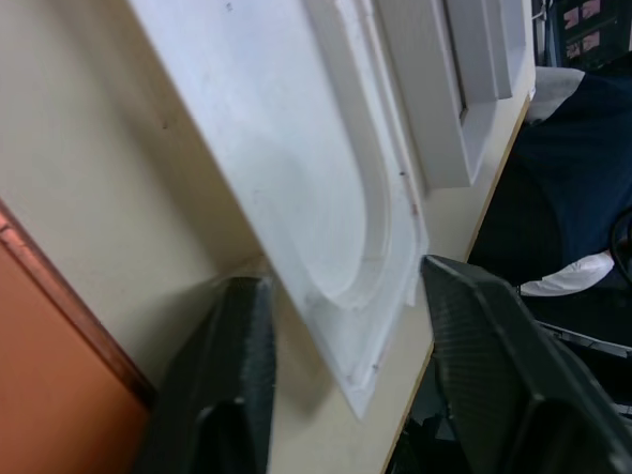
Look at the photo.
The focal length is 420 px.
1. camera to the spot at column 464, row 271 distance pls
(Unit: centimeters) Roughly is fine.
9
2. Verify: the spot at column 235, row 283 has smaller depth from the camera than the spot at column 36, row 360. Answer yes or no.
No
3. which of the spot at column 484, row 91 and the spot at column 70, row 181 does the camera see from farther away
spot at column 484, row 91
